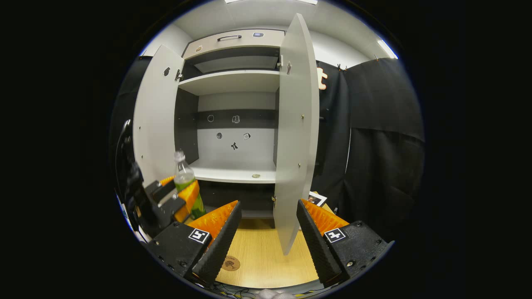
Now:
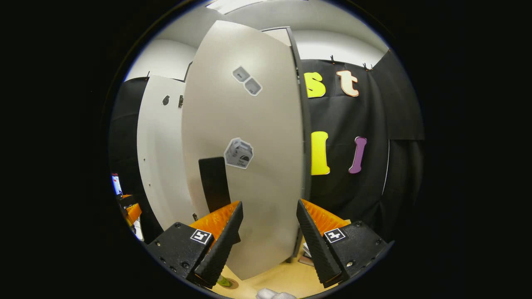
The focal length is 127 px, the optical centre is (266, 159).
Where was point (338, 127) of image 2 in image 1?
hidden
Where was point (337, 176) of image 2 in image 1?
hidden
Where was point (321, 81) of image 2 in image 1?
hidden
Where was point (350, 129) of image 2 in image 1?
hidden
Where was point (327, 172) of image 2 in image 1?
hidden
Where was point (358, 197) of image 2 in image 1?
[321, 173]
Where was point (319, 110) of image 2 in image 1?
hidden
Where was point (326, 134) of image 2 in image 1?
hidden
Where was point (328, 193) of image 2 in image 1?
hidden
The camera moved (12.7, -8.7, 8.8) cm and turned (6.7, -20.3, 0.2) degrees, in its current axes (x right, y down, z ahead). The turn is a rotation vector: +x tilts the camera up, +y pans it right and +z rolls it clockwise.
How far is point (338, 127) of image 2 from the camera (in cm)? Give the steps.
In image 1: hidden, so can't triangulate
Estimated depth ≈ 72.1 cm
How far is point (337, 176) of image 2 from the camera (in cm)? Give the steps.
In image 1: hidden, so can't triangulate
Estimated depth ≈ 77.6 cm
